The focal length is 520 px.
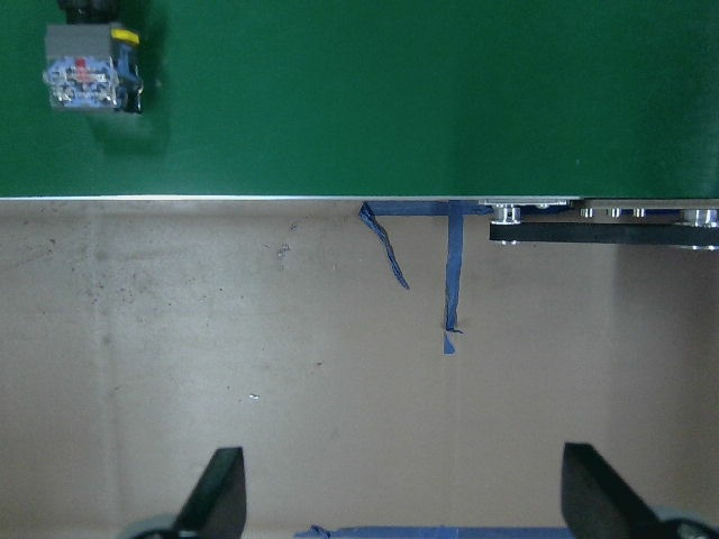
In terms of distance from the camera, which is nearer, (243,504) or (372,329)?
(243,504)

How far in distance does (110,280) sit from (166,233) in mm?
53

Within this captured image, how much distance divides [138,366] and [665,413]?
0.38 m

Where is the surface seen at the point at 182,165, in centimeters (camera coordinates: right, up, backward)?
(-9.8, 5.7, -28.5)

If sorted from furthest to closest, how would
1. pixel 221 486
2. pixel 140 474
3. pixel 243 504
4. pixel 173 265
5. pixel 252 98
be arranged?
pixel 140 474 > pixel 173 265 > pixel 252 98 > pixel 243 504 > pixel 221 486

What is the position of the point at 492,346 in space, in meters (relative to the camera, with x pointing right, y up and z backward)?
(0.093, -0.054, -0.370)

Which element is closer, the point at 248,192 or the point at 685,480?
the point at 248,192

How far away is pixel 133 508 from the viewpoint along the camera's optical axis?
39.3 cm

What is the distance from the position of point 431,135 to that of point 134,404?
0.28 meters

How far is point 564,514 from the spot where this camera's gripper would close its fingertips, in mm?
48

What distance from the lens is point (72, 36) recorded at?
0.828ft

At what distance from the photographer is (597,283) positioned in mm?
362

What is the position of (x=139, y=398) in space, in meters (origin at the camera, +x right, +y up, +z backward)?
(-0.161, -0.093, -0.379)

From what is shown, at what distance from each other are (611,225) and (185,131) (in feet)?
0.80

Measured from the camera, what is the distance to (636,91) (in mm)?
276

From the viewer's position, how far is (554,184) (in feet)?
0.93

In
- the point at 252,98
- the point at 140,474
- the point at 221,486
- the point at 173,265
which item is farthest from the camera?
the point at 140,474

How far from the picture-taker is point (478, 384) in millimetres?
374

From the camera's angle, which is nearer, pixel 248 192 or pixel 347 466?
pixel 248 192

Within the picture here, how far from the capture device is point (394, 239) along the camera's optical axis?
1.181 ft

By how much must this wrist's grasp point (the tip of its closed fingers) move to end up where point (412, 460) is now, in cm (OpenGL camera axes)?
(2.6, -8.3, -22.4)

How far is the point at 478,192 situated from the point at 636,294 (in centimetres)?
16.2

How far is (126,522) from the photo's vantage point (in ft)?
1.29

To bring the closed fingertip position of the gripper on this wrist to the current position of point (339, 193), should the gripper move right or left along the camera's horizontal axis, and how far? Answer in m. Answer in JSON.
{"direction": "left", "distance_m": 0.024}

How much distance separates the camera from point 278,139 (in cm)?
28.2

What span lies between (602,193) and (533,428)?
0.18 metres

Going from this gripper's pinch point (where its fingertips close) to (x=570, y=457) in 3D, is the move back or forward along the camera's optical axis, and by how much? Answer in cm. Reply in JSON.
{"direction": "back", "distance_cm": 2.1}
